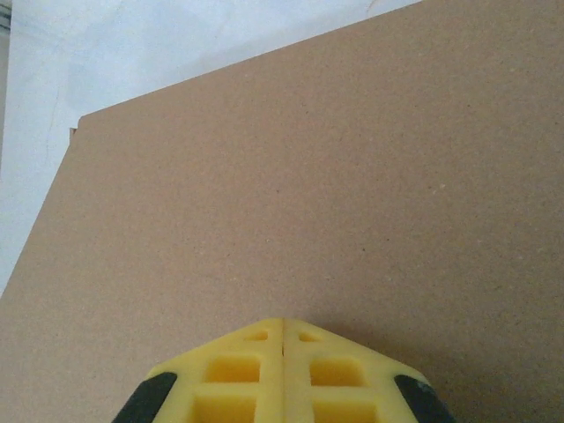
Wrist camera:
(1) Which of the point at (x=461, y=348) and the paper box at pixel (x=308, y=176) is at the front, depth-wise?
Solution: point at (x=461, y=348)
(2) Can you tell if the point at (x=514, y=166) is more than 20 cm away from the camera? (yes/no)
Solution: no
